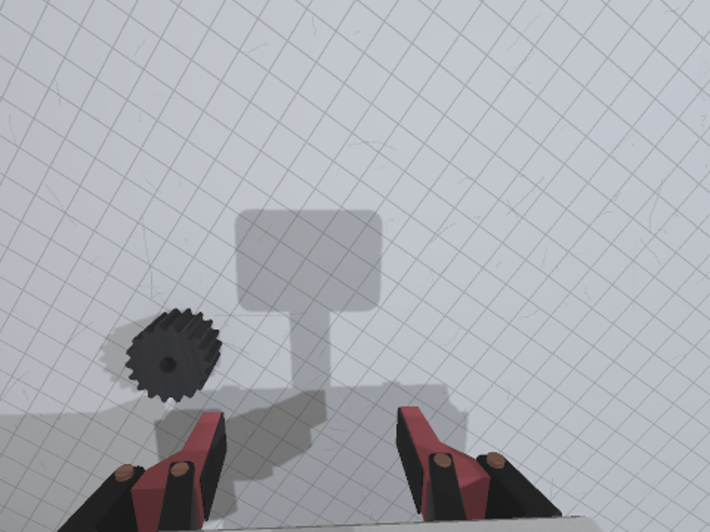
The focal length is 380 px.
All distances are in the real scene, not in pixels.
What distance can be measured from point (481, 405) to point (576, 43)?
0.492ft

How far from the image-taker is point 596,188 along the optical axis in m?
0.16

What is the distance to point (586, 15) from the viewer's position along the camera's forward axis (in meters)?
0.15

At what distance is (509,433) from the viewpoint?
182 millimetres

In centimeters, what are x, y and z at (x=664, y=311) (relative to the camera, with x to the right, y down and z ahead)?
(13.1, 2.0, 17.8)

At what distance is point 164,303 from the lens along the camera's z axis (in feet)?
0.49

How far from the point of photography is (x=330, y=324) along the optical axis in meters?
0.16

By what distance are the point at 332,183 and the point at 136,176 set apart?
7.5cm

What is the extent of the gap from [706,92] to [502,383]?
0.452ft

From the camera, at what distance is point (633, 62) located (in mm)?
153

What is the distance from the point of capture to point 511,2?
143mm

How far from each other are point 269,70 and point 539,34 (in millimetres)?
99

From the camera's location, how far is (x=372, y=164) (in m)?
0.15

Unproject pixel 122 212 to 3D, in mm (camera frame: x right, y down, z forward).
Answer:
(-92, -21, 140)
